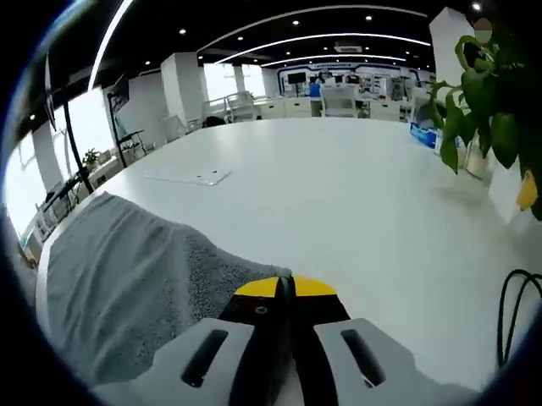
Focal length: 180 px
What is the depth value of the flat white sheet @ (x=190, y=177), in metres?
0.314
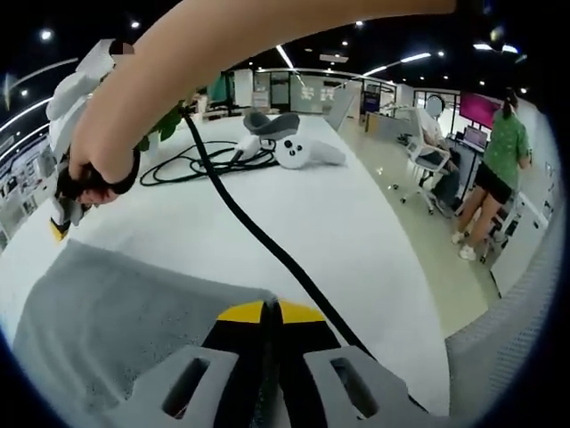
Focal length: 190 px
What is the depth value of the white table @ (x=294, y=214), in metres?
0.219
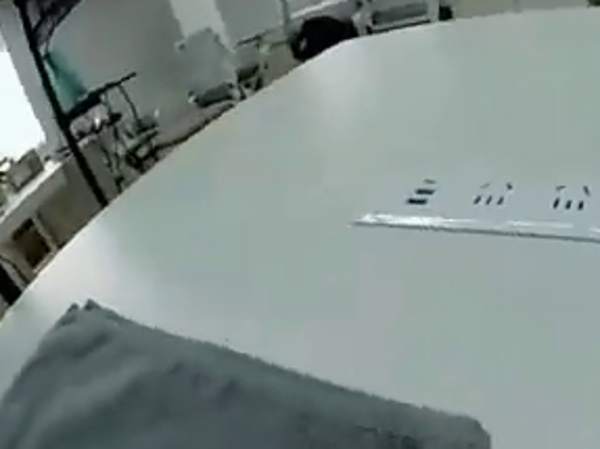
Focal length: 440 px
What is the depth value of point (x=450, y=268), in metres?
0.190
